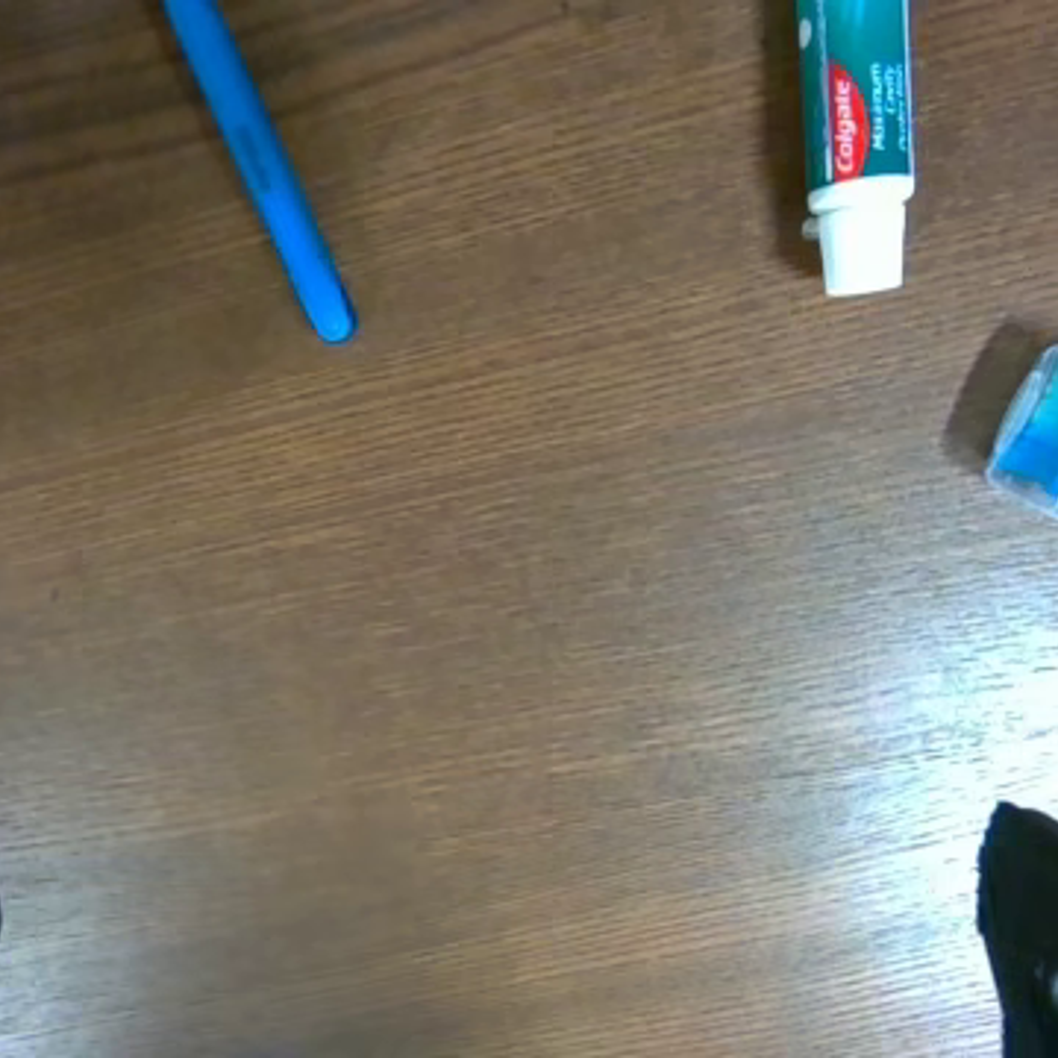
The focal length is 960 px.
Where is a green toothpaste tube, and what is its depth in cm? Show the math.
Position in the image: (859, 163)
Edges: (805, 149), (911, 144)
Span in the image = sqrt((911 - 805)**2 + (149 - 144)**2) = 106 px
Real span ~ 2.1 cm
Distance from the camera = focal length * real span / span in the image = 960 * 2.1 / 106 = 19.0 cm
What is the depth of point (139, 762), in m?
0.271
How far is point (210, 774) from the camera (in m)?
0.269
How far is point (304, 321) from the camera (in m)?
0.244
